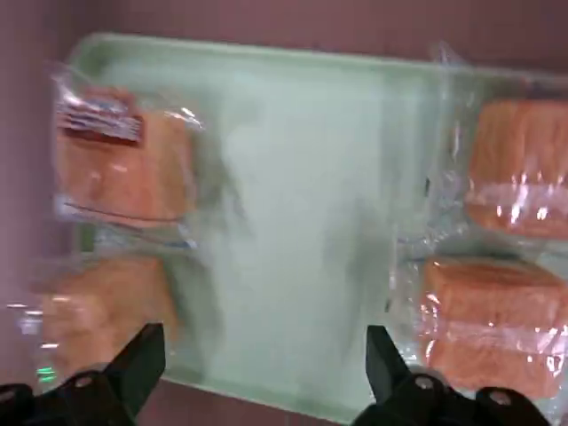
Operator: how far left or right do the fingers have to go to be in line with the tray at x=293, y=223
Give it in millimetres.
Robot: 12 mm right to line up with the tray at x=293, y=223.
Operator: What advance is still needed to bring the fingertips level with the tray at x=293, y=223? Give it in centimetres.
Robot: The tray at x=293, y=223: 10.0 cm.
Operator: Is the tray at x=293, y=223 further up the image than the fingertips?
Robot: Yes.
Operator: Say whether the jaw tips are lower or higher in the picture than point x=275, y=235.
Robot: In the picture, the jaw tips appear lower than point x=275, y=235.
